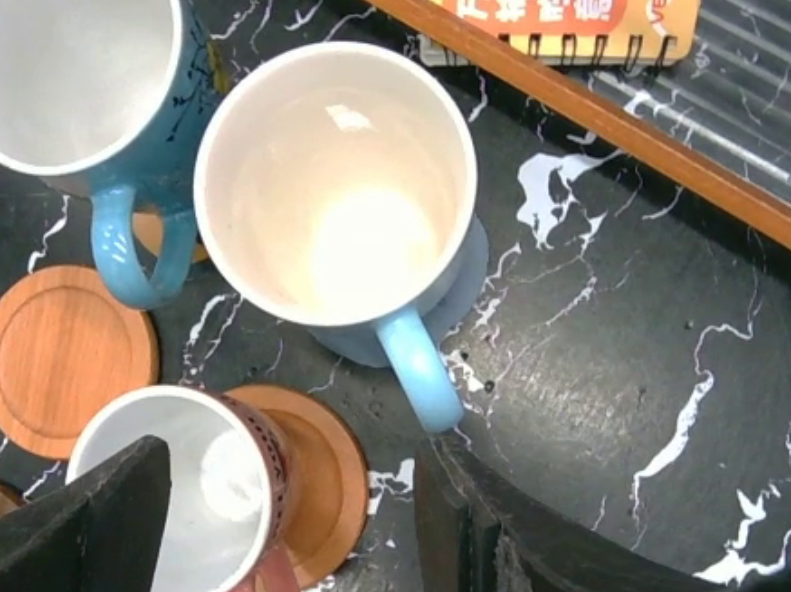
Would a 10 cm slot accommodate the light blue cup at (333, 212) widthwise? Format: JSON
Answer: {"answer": true}
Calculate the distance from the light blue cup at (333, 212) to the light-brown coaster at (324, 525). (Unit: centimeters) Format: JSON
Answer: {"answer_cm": 14.0}
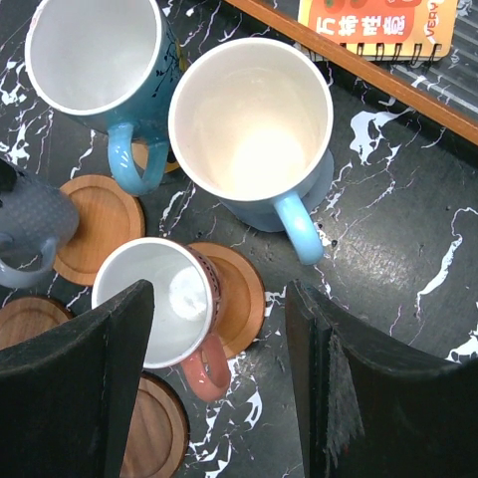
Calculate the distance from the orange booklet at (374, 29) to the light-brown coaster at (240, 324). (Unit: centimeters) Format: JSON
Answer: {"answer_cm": 23.0}
